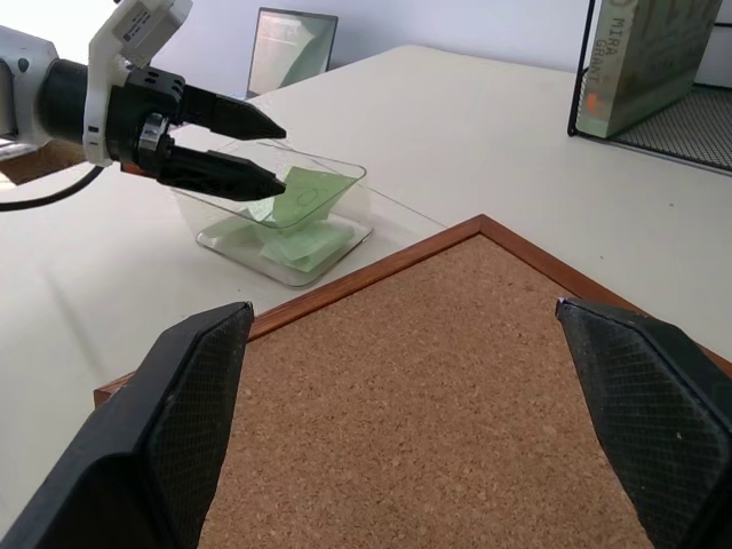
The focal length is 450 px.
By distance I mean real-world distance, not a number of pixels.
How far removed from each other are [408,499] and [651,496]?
0.140 metres

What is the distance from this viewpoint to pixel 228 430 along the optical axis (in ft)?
0.272

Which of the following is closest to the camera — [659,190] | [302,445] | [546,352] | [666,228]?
[302,445]

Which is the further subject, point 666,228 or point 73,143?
point 666,228

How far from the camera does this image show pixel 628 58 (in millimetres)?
401

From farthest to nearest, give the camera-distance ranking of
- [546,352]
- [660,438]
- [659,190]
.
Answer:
[659,190] > [546,352] > [660,438]

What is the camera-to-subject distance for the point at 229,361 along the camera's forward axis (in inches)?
3.35

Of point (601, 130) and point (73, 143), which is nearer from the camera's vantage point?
point (73, 143)

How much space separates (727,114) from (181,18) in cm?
51.7

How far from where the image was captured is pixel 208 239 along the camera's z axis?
0.386 meters

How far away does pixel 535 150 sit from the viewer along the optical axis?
45.5 centimetres

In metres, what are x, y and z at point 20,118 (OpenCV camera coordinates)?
(-0.199, -0.092, 0.260)

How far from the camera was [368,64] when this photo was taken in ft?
2.559

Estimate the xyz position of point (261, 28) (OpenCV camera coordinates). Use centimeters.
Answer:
(-22.5, -56.2, 101.5)

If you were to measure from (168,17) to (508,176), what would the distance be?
1.006 feet

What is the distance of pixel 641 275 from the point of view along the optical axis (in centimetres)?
29.8

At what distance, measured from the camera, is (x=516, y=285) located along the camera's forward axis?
28.9 centimetres

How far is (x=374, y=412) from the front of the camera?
229mm

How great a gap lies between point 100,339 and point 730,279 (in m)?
0.418

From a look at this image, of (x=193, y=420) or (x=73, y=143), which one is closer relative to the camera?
(x=193, y=420)

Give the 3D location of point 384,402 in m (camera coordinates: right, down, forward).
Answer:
(0.013, 0.066, 0.233)

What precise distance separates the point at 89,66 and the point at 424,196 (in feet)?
0.887
